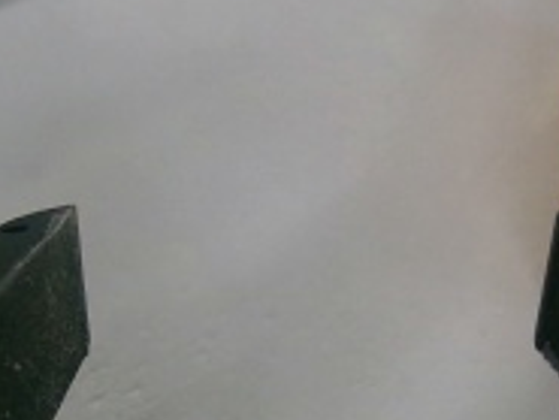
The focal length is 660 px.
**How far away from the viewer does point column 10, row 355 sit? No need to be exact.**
8 cm

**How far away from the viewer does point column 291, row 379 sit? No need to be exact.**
16 cm

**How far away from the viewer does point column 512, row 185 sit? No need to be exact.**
20 cm

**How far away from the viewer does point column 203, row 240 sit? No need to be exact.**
17 cm

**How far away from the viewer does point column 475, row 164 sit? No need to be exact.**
20 cm

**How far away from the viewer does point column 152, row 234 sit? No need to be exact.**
17 cm

